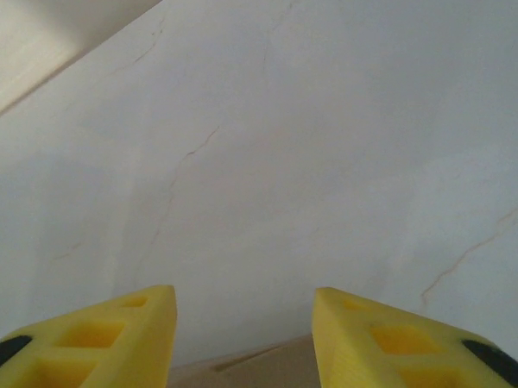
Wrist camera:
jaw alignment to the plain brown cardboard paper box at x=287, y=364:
right: 1.4 inches, down: 7.3 inches
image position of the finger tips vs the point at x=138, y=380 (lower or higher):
higher
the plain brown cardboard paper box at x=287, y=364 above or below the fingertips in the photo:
below
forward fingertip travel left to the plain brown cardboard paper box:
4.4 inches
